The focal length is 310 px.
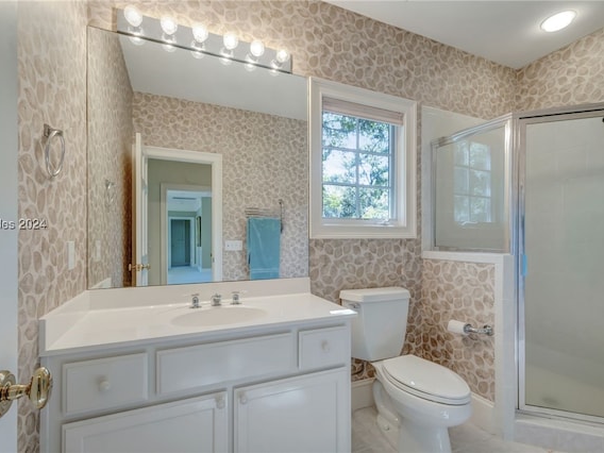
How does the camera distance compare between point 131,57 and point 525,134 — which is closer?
point 131,57

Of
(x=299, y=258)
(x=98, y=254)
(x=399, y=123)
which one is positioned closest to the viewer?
(x=98, y=254)

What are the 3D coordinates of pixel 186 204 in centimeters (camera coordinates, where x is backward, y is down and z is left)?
(-160, -11, 60)

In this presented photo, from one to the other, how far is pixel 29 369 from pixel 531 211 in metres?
2.57

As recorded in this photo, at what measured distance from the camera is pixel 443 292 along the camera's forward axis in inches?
81.0

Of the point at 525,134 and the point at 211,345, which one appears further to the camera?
the point at 525,134

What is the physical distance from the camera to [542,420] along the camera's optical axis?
5.66 ft

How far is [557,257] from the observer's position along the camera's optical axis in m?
2.07

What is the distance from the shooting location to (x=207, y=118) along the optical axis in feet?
5.40

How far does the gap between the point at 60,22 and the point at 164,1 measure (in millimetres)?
639

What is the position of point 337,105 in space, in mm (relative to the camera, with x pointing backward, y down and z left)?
(-1983, -785, -232)

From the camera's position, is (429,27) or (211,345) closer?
(211,345)

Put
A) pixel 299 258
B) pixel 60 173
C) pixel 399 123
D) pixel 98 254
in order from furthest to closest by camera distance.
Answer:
pixel 399 123 > pixel 299 258 > pixel 98 254 > pixel 60 173

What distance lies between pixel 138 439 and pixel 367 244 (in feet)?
5.06

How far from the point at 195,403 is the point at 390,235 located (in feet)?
5.04

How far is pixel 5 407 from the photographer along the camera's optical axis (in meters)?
0.47

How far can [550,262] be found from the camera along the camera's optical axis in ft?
6.80

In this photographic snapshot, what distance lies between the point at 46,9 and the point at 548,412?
2.98 meters

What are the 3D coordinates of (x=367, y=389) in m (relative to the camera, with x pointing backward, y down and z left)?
(-2.02, 1.08, -0.44)

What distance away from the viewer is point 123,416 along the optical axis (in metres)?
1.02

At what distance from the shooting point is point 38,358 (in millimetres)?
936

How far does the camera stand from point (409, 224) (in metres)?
2.19

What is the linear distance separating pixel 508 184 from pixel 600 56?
128 cm
